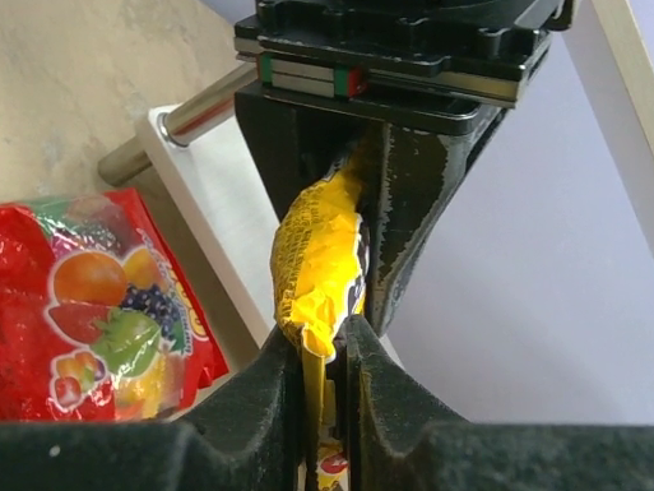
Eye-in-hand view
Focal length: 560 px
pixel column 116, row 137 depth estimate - 17.6 in
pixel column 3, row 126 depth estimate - 13.9 in
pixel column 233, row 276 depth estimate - 15.6 in
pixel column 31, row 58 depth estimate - 15.7 in
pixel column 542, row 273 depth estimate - 26.6 in
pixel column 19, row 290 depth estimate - 10.4 in
